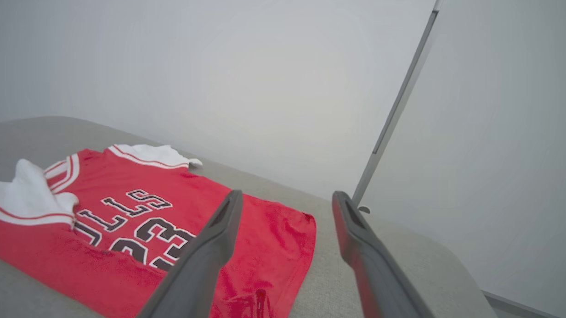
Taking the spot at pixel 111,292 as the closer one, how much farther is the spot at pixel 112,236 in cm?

5.5 cm

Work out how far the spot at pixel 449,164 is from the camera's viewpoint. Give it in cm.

61.5 cm

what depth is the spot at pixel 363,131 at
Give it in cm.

62.0 cm

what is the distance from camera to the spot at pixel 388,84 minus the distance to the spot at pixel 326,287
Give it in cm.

26.5 cm

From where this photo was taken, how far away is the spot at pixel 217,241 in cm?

8.0 cm

